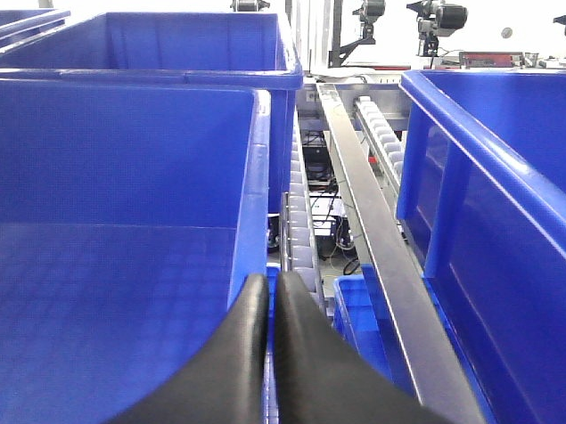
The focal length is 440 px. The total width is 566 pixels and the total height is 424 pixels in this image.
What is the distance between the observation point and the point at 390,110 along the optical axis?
968 mm

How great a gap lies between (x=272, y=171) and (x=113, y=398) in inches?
10.67

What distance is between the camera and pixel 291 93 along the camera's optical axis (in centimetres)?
45.4

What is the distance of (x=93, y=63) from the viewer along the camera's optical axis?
75.4cm

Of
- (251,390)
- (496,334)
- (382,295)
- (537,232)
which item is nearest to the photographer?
(251,390)

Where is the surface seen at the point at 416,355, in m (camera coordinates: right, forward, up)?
(0.089, 0.303, -0.096)

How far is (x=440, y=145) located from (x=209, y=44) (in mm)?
588

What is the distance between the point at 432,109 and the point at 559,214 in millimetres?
167

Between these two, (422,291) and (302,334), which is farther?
(422,291)

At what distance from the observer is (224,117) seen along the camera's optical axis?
16.39 inches

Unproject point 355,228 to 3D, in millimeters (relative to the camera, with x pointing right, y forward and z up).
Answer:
(76, 469, -17)

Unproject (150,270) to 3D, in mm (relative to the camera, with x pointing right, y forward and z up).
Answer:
(-128, 424, -56)

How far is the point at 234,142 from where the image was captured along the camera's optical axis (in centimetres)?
43.0

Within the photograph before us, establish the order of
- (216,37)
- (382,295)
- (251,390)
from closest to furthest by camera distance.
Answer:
(251,390)
(382,295)
(216,37)

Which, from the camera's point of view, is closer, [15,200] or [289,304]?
[289,304]

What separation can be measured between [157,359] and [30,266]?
0.185 m

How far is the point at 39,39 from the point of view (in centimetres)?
57.1

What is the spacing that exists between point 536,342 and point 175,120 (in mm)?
338

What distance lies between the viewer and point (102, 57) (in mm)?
797

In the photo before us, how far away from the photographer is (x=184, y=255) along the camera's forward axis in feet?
1.456

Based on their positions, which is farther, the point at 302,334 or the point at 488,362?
the point at 488,362

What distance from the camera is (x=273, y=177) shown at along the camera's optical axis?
49.5cm
